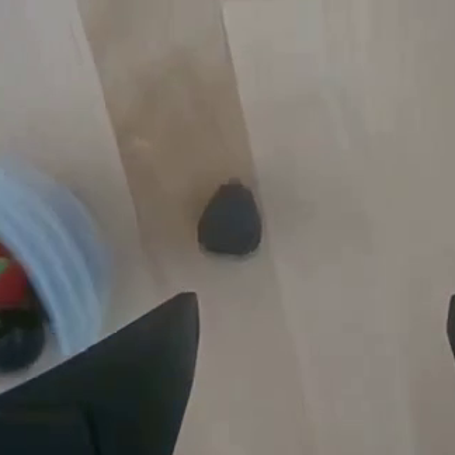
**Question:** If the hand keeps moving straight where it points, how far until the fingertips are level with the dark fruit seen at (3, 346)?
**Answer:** 33 mm

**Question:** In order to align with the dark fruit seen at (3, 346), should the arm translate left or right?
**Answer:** left

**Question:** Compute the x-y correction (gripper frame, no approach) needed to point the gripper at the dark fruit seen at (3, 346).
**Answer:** left 100 mm / down 28 mm

